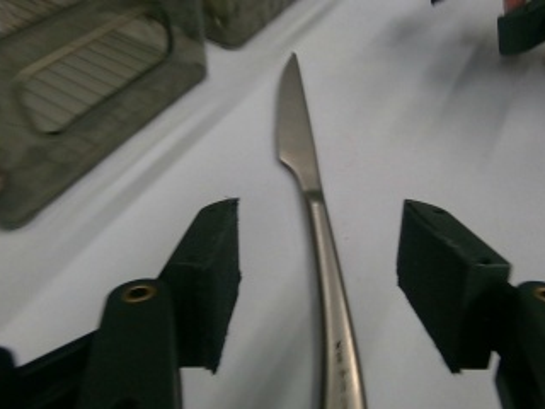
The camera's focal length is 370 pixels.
(1) Please report the distance between the lens and the knife seen at (319,247). (in mm) Leave out the unit.
Solution: 171
(2) Please estimate how far the point at (150,60) lies from the knife seen at (319,247). (in mm) Leave out the unit.
Solution: 174
(3) Is the distance from the camera to the point at (321,283) smaller than the distance from the camera to the point at (380,92)?
Solution: yes
(4) Report the depth value at the point at (150,60). (in mm) Leave out the unit.
Solution: 250
(5) Who's farther from the camera here, the point at (201,65) or the point at (22,339)?
Solution: point at (201,65)
(6) Is the point at (116,343) out past 35 mm from the camera?
Solution: yes
(7) How far apart, point to point, are the point at (183,118) and the point at (116,343) (mm)? Leave out the unit.
Solution: 184
